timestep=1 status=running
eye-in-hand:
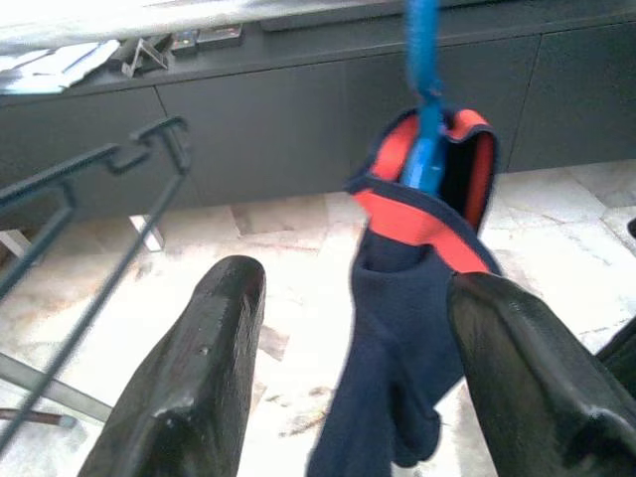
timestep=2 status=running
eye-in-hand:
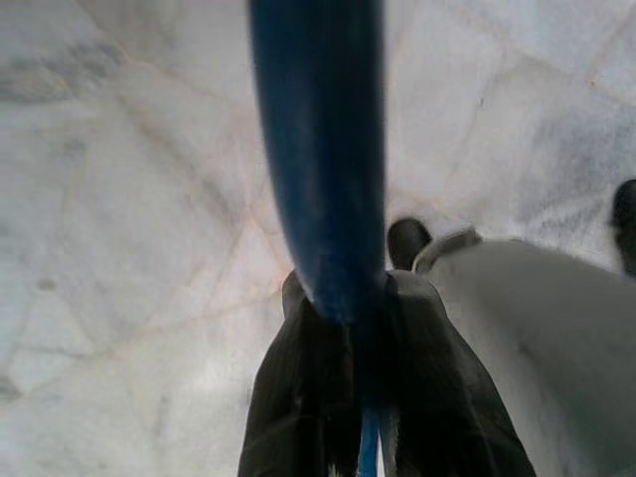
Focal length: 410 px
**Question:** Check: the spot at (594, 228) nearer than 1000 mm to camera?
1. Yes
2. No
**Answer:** 1

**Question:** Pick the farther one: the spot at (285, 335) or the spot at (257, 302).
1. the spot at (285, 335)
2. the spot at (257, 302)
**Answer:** 2

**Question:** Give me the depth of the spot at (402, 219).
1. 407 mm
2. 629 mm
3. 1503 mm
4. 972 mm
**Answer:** 2

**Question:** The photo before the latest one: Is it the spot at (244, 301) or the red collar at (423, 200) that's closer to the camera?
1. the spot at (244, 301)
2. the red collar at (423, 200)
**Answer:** 1

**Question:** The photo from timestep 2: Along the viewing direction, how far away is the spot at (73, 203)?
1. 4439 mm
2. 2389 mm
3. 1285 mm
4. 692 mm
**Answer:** 4

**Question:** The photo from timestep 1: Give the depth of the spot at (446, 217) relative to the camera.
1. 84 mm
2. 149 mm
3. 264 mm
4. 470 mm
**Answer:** 2

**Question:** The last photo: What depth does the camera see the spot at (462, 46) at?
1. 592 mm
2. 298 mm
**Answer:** 1

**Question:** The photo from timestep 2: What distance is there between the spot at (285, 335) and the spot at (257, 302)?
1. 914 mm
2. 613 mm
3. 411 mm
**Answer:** 2

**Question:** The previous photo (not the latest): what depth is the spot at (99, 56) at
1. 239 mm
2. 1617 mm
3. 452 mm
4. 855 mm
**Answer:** 4

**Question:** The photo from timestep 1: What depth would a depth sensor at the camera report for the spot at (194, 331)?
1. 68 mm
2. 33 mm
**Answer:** 1

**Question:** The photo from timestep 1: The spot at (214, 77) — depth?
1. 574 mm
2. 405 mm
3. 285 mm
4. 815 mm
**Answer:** 4

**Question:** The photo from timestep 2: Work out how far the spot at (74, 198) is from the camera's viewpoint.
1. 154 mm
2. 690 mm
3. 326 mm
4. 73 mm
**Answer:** 2

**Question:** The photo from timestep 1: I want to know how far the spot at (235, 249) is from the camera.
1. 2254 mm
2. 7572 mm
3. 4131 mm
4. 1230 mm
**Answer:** 4

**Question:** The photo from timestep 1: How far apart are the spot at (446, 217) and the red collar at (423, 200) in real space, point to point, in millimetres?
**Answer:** 11 mm

